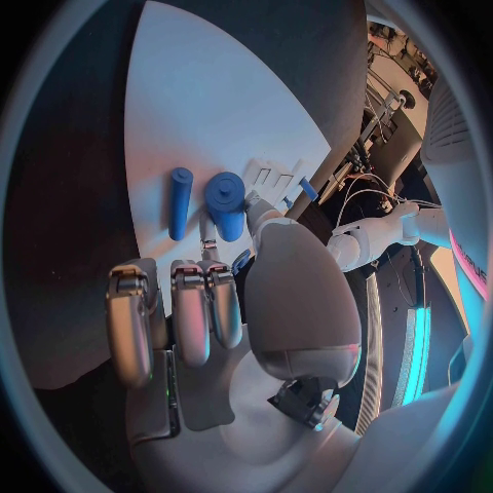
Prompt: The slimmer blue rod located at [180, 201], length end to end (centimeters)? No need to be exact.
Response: Maybe 5 centimeters.

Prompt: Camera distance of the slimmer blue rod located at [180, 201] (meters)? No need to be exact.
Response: Somewhere near 0.08 meters.

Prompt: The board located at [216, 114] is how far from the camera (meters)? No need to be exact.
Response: 0.07 meters.

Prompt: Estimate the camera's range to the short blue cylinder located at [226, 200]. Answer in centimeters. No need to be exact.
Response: Roughly 12 centimeters.

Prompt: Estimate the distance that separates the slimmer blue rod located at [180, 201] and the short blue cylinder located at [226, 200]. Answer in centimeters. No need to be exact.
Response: Somewhere around 4 centimeters.

